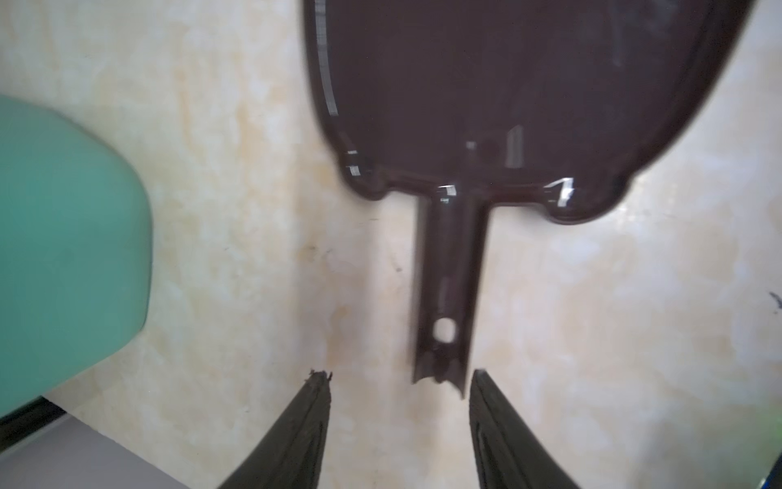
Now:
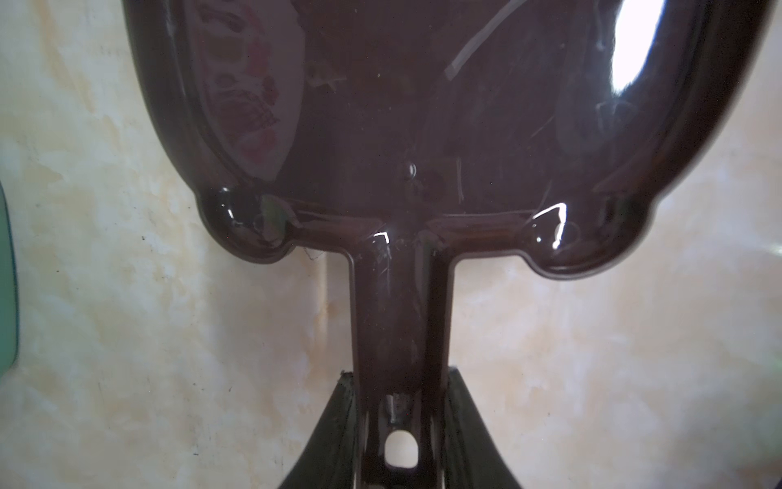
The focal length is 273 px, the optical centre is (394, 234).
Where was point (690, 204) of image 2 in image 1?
[616, 251]
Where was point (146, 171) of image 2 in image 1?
[233, 205]
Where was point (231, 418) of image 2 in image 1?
[272, 386]
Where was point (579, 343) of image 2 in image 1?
[533, 358]
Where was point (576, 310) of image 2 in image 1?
[528, 330]
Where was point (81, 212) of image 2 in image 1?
[193, 229]
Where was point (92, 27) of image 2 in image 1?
[211, 118]
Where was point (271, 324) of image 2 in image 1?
[302, 317]
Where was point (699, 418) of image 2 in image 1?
[648, 442]
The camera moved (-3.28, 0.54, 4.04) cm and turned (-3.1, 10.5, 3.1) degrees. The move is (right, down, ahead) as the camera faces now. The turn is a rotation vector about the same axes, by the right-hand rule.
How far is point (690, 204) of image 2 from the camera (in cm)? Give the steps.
In image 1: (616, 251)
Lens distortion: small
Corrected for the turn = (616, 251) rotated by (3.1, -10.5, -3.1) degrees = (543, 226)
Shift in x = 543 - 690 = -147 px
Pixels from centre = 543 - 394 = 149 px
Depth = (focal length * move right - pixels from centre * move ahead) / shift = (273 * (-3.28) - 149 * 4.04) / (-147) = (-895.44 - 601.96) / (-147) = -1497.4 / (-147) = 10.2 cm
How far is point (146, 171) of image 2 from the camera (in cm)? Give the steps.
In image 1: (233, 205)
Lens distortion: small
Corrected for the turn = (233, 205) rotated by (3.1, -10.5, -3.1) degrees = (153, 196)
Shift in y = 196 - 171 = 25 px
Pixels from centre = 196 - 234 = -38 px
Depth = (focal length * move down - pixels from centre * move ahead) / shift = (273 * 0.54 - (-38) * 4.04) / 25 = (147.42 - (-153.52)) / 25 = 300.94 / 25 = 12.0 cm
